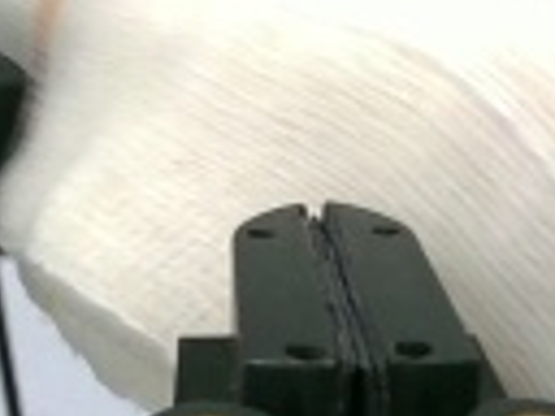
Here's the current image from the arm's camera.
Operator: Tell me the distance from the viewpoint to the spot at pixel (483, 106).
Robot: about 13.4 cm
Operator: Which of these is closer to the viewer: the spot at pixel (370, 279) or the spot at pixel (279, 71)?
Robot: the spot at pixel (370, 279)
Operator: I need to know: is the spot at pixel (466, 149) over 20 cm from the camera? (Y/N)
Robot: N
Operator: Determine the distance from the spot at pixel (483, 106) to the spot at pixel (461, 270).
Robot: about 2.3 cm
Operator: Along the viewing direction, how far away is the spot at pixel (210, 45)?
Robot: about 15.1 cm
